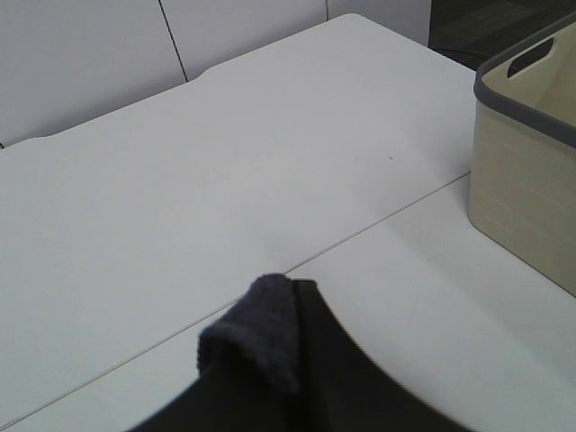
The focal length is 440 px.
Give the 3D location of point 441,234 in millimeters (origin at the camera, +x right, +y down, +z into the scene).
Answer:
(205, 50, 588)

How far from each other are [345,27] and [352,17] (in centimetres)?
5.5

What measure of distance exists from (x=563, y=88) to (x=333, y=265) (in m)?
0.378

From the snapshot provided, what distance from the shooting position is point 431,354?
18.81 inches

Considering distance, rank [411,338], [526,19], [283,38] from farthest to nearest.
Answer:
[526,19] > [283,38] > [411,338]

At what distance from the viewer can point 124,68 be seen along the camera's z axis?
0.951 metres

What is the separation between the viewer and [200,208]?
697 mm

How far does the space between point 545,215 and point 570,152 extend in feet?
0.292

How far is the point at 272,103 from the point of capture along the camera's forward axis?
882 mm

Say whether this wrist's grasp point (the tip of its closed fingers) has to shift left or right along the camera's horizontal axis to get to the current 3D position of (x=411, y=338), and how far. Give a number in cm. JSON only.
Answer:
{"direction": "right", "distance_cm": 13.8}

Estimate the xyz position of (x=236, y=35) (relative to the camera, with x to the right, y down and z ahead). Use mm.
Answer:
(-117, -377, 1044)

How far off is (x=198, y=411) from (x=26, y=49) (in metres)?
0.955

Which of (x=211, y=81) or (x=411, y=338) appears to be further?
(x=211, y=81)

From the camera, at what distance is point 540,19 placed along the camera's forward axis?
2331 mm

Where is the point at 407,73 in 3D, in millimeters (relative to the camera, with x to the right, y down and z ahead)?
(238, -243, 878)

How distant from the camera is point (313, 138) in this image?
0.780 m

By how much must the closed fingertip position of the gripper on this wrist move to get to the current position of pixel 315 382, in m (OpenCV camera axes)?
(0.005, -0.002, -0.048)

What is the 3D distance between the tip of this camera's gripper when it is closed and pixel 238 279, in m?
0.477

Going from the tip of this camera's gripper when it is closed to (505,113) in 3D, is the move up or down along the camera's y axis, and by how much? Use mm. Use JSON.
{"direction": "up", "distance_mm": 112}

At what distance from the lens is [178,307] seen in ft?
1.877

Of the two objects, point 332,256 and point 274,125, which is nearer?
point 332,256

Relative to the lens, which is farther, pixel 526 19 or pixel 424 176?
pixel 526 19

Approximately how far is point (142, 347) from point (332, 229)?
0.943 feet

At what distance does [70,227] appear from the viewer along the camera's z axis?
71.5cm

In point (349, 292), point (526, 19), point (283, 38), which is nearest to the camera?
point (349, 292)

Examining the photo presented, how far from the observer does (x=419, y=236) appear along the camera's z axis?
0.591 meters

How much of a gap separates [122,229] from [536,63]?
2.004 ft
